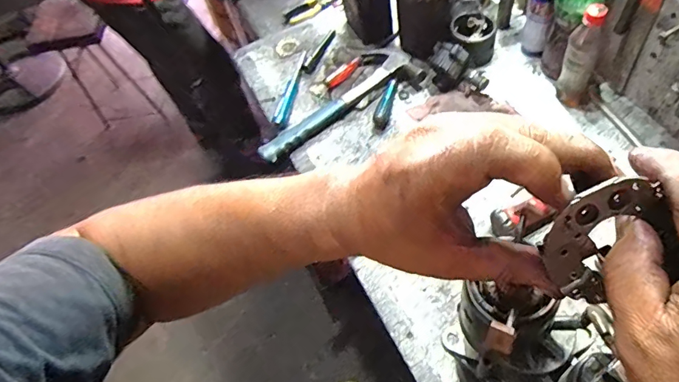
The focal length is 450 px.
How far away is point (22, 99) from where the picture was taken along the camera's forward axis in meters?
2.21

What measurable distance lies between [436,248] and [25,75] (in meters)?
2.43

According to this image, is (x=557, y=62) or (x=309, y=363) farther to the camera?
(x=309, y=363)

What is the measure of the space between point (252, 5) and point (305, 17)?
176 mm

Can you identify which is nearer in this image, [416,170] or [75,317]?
[416,170]

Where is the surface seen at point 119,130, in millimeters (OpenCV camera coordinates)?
(-886, -254, 2046)

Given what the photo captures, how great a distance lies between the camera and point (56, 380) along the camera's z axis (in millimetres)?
298

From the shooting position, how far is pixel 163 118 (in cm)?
196.8

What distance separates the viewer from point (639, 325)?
0.18 m

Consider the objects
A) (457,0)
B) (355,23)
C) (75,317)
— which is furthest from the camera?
(355,23)

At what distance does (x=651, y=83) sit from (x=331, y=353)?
1233 mm

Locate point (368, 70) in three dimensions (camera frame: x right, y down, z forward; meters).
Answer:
(0.061, -0.240, 0.893)

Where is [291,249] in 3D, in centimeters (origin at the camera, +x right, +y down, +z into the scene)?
(-3.0, 3.9, 31.4)

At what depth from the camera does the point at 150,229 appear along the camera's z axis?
1.147 feet

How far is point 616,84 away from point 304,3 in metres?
0.71

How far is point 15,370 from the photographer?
275mm

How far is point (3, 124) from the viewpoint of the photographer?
2.19 metres

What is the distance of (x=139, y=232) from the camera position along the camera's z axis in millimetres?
352

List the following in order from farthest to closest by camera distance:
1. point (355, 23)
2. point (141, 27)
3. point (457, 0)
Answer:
point (141, 27), point (355, 23), point (457, 0)

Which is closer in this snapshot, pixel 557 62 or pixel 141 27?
pixel 557 62

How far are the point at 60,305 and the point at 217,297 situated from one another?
0.10 meters

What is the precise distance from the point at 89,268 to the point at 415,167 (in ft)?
0.80

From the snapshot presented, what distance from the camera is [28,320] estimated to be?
29.0 cm
